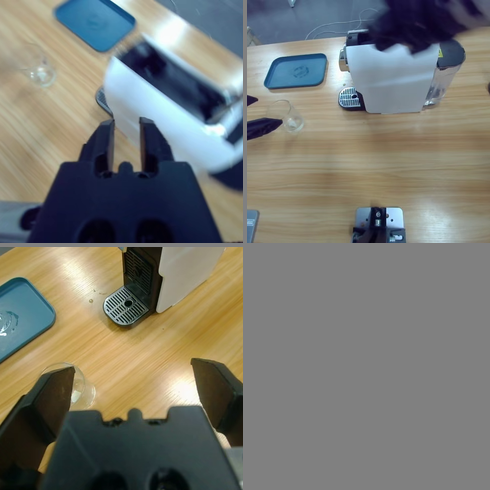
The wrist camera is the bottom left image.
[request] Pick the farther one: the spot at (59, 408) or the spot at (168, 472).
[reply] the spot at (59, 408)
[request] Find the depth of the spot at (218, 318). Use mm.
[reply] 340 mm
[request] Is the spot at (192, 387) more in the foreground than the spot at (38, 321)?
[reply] yes
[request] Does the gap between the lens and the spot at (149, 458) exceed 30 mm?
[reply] yes
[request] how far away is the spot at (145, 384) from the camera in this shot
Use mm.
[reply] 301 mm
